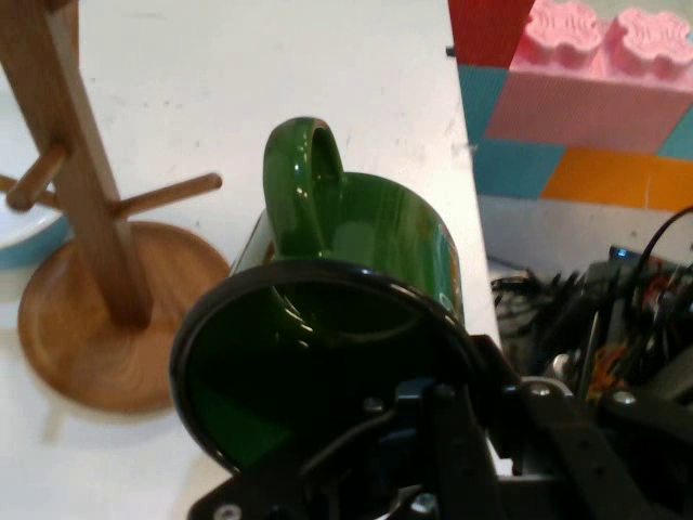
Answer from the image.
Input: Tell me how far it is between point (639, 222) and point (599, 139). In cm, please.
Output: ~21.2 centimetres
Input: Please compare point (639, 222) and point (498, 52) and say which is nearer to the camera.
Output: Point (498, 52).
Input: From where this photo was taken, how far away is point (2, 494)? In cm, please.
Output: About 40.5 centimetres.
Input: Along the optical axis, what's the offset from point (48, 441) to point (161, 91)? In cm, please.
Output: Point (161, 91) sits 17.4 centimetres further back.
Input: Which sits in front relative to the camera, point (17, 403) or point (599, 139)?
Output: Point (17, 403), I think.
